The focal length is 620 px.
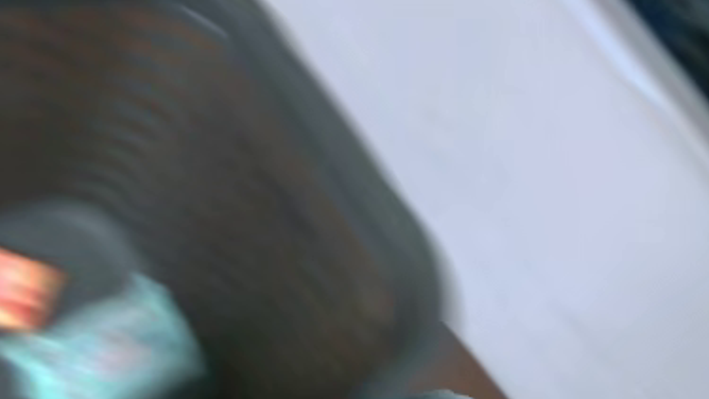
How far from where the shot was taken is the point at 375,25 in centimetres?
67.4

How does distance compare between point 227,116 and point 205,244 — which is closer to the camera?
point 227,116

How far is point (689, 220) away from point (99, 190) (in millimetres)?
527

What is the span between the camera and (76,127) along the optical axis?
0.46m

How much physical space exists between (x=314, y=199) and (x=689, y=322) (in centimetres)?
42.4

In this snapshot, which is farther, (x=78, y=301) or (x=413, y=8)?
(x=413, y=8)

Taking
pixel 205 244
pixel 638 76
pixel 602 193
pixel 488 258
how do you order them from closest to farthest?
pixel 205 244
pixel 638 76
pixel 602 193
pixel 488 258

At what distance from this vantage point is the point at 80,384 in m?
0.44

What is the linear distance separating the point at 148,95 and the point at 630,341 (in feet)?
1.73

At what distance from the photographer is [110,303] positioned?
49.1 centimetres

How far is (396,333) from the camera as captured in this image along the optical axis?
0.36 metres

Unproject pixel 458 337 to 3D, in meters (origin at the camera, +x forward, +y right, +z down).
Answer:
(0.764, 0.133, 0.176)

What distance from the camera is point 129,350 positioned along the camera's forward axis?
0.47m

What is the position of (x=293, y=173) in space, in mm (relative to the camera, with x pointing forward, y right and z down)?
(409, -39, -17)

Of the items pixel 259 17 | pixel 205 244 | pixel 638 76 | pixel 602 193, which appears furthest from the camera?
pixel 602 193

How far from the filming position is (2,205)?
0.48m

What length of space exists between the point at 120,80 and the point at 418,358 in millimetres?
280

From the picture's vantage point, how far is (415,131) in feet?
2.27

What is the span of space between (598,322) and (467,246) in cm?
16.7

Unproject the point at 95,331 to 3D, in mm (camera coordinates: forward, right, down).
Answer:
(467, -193, 100)

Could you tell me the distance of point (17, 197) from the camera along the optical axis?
0.49 m

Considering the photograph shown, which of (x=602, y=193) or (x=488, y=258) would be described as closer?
(x=602, y=193)

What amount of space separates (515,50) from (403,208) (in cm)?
28.6
